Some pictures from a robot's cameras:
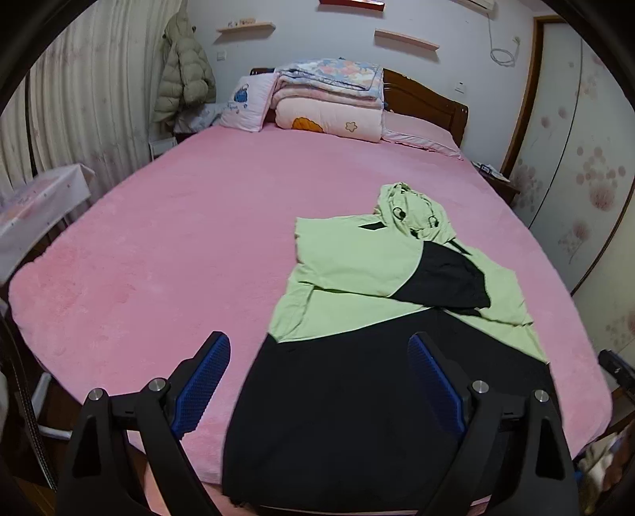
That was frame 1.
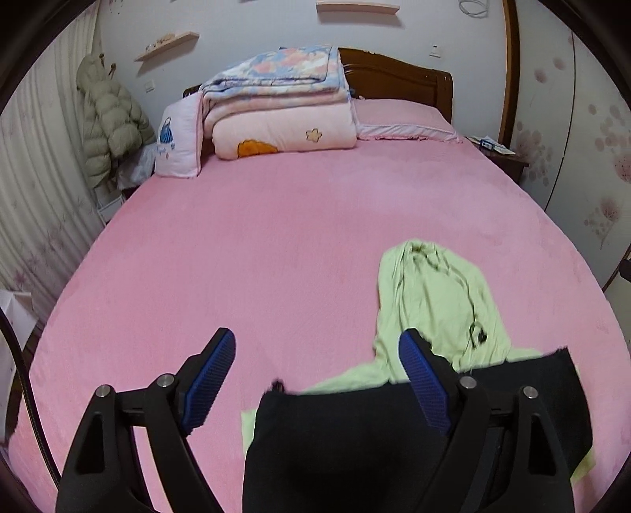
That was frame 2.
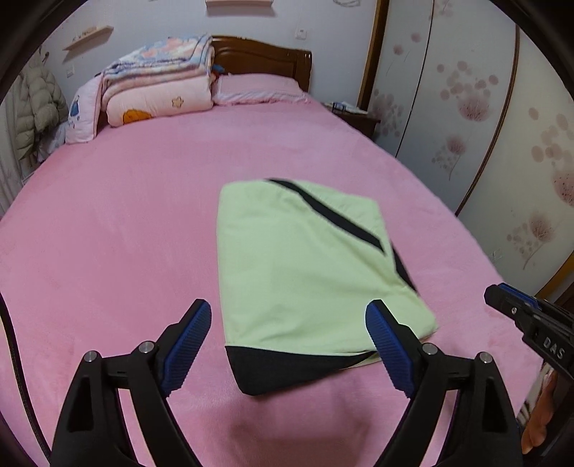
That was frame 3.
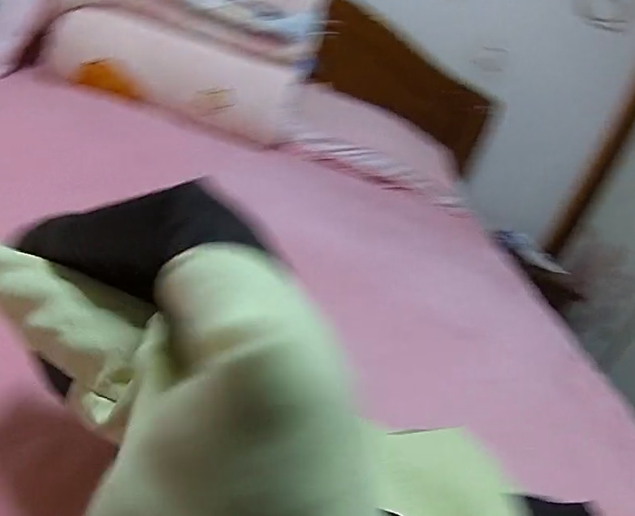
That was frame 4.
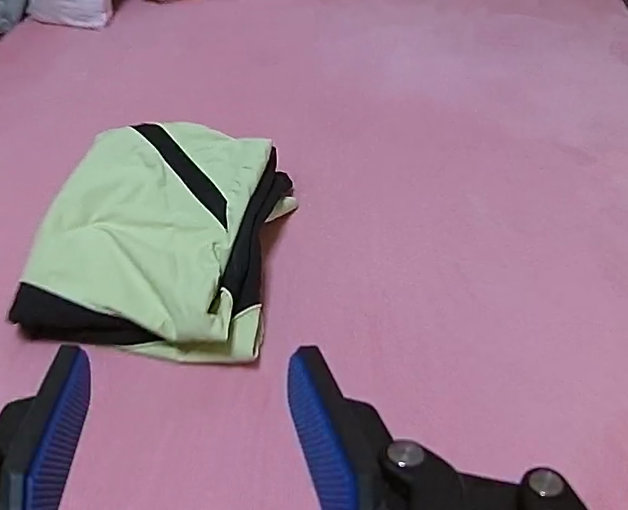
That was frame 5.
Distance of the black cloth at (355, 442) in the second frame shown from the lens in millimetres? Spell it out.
two hundred thirty millimetres
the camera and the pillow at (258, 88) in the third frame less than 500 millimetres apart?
no
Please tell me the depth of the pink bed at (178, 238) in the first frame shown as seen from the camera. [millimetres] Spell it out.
four hundred seventy-four millimetres
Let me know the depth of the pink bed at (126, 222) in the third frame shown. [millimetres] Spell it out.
three hundred twenty-three millimetres
